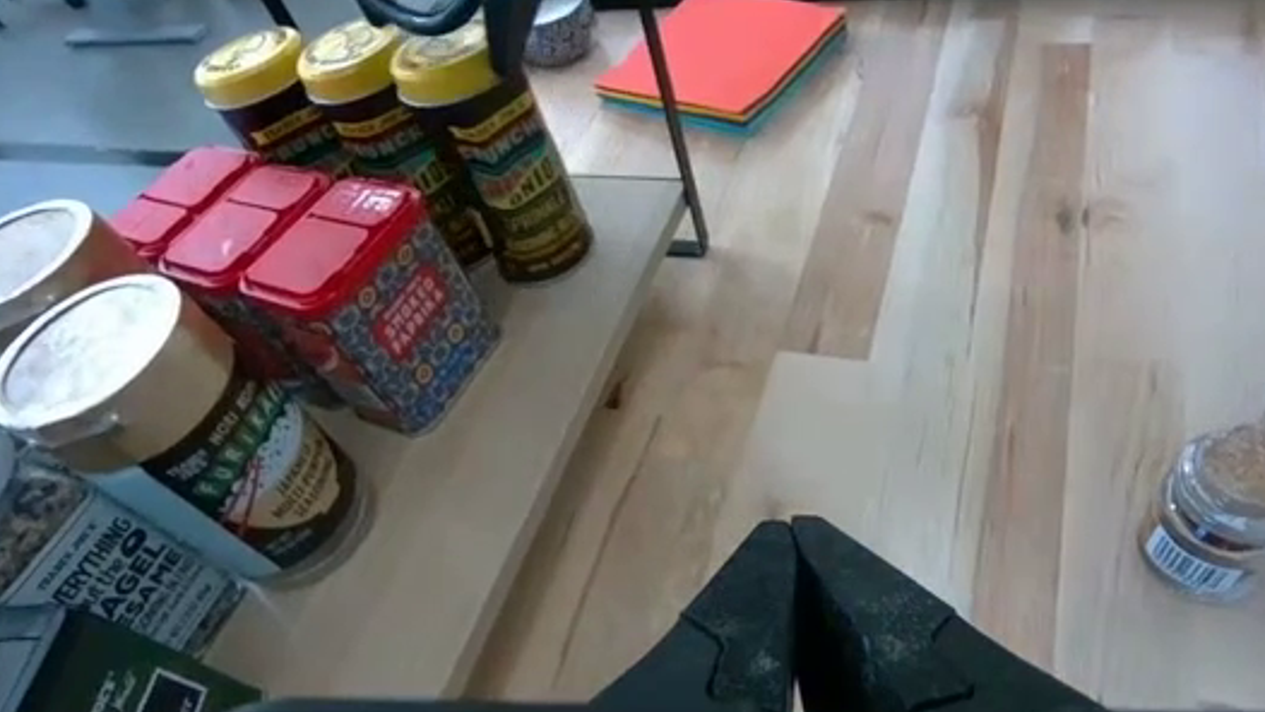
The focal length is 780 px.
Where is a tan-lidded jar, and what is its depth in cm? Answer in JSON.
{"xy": [119, 386], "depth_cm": 20.9}
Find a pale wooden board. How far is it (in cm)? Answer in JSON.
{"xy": [376, 631], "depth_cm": 27.7}
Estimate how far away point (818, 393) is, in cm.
35.7
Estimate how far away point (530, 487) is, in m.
0.301
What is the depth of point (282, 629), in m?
0.283
